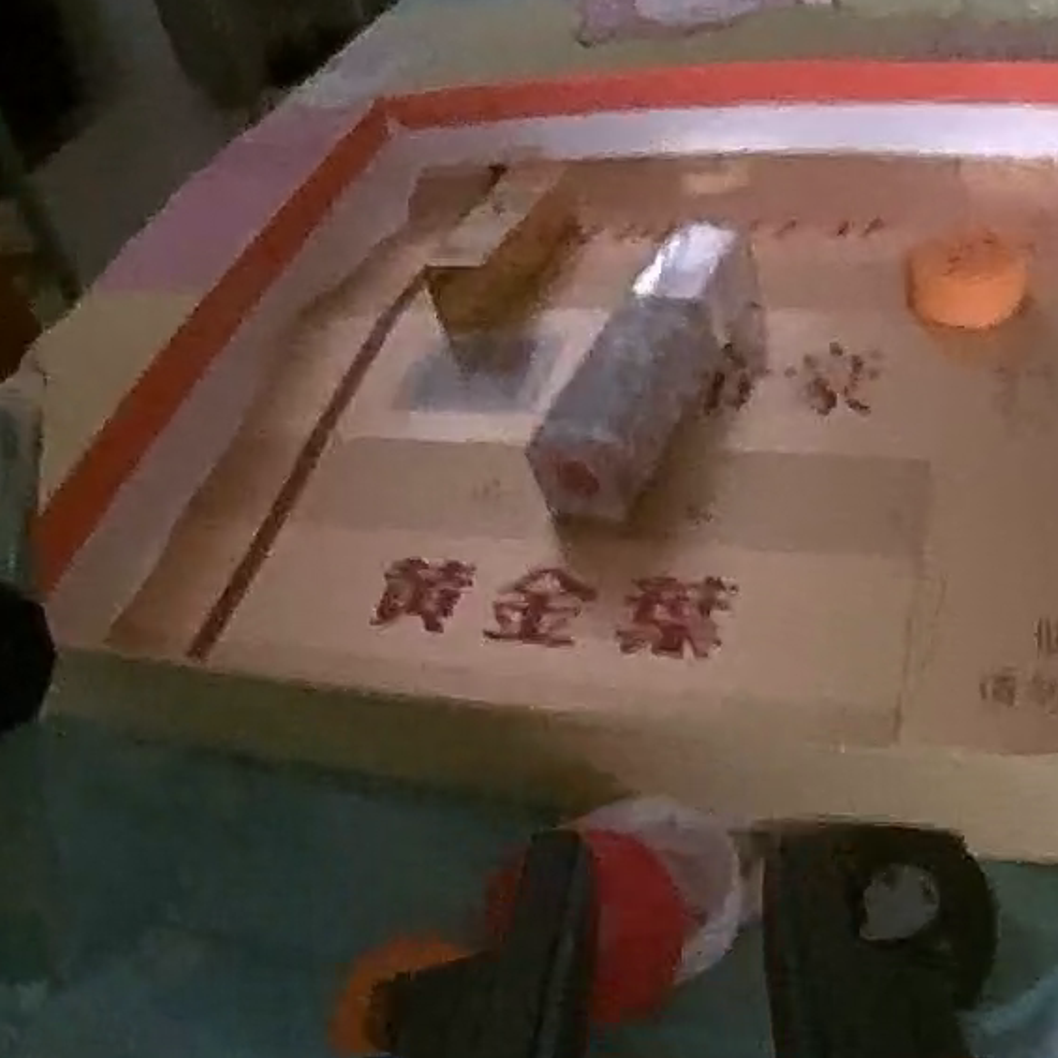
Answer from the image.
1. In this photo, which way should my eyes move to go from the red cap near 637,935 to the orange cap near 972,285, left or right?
right
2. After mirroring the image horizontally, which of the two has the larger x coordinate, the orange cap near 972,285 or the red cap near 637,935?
the red cap
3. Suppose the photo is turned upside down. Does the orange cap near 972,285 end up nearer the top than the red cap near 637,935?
no
